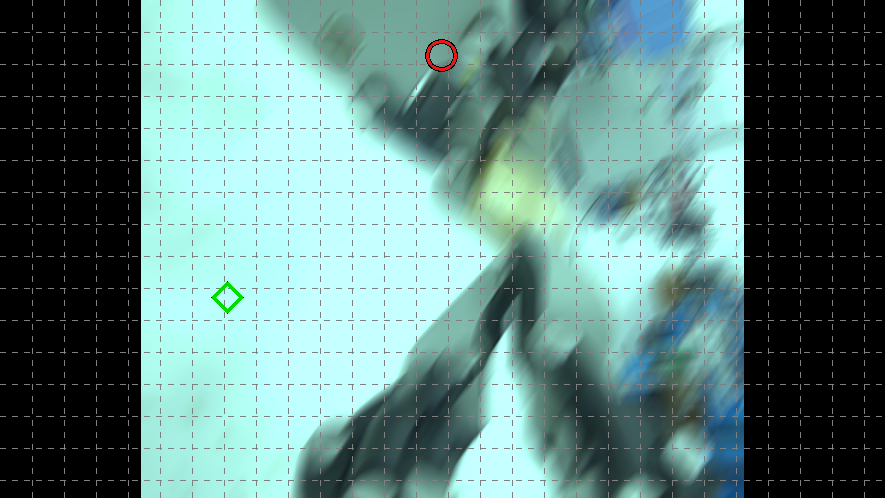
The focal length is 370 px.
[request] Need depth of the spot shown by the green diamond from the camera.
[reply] Around 9.1 inches.
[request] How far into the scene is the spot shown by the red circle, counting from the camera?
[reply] Looks like 4.8 inches.
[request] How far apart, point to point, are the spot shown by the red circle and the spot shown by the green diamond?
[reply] Best guess: 7.5 inches.
